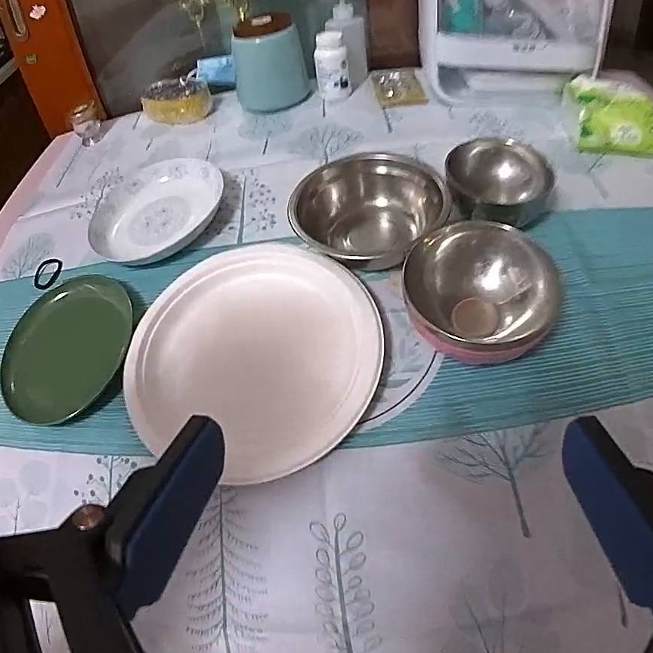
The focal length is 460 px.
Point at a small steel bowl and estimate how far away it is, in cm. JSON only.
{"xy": [502, 181], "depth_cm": 45.5}
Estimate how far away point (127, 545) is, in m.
0.064
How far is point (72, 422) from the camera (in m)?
0.331
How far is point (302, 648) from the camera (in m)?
0.229
